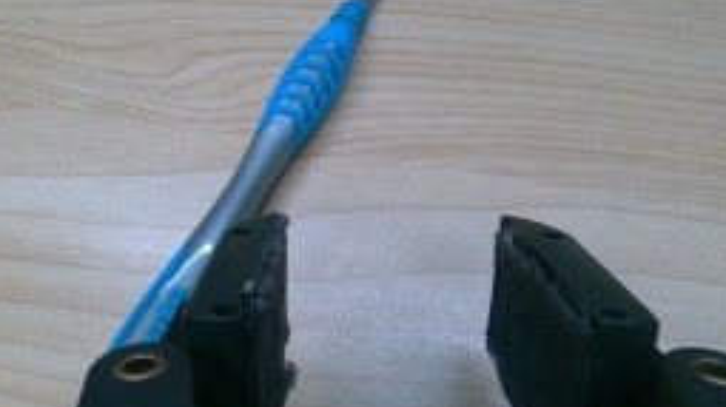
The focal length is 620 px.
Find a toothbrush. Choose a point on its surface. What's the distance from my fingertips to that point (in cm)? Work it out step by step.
Where the fingertips would meet: pixel (389, 280), depth ~ 11.2 cm
Toothbrush: pixel (314, 75), depth ~ 14.7 cm
Forward = object depth - fingertip depth = 14.7 - 11.2 = 3.5 cm
Right of the fingertips ~ -1.5 cm
Down from the fingertips ~ -4.7 cm
Total distance = sqrt(forward**2 + right**2 + down**2) = sqrt(3.5**2 + (-1.5)**2 + (-4.7)**2) = 6.0 cm
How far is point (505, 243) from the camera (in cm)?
9.6
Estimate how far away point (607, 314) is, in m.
0.07
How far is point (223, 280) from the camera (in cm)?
8.2
